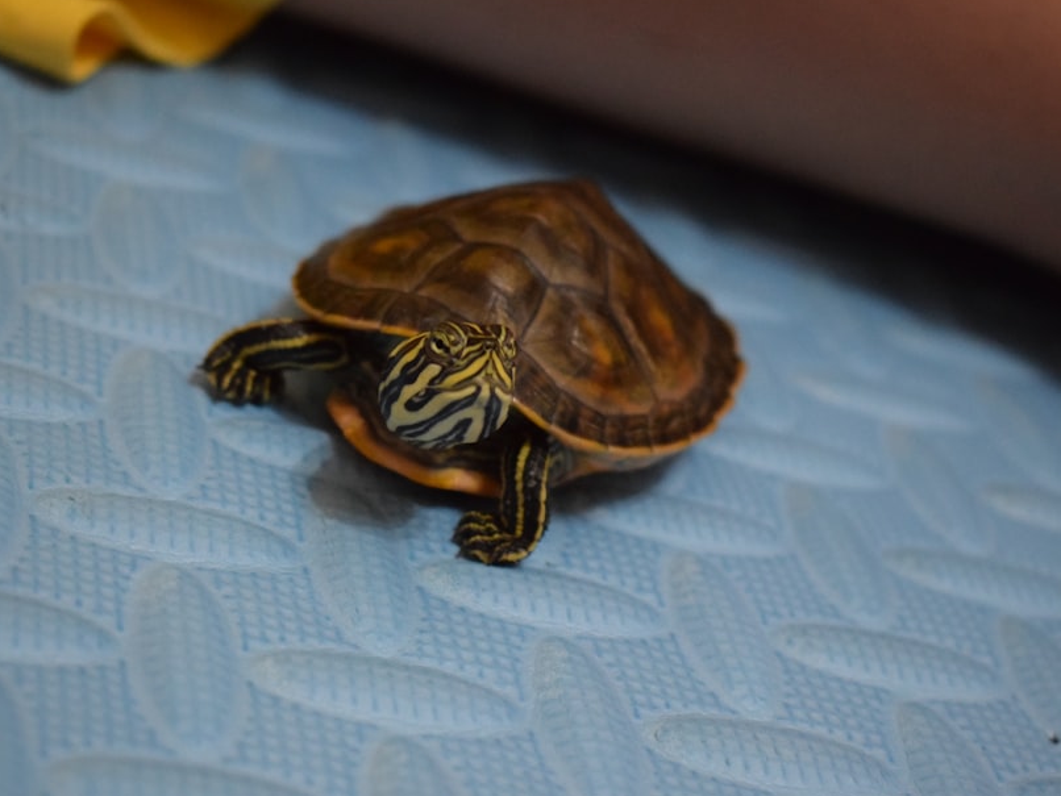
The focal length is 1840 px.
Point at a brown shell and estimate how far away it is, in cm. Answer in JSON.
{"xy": [554, 308], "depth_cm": 23.3}
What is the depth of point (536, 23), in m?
0.279
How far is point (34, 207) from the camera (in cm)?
25.4
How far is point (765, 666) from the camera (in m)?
0.228
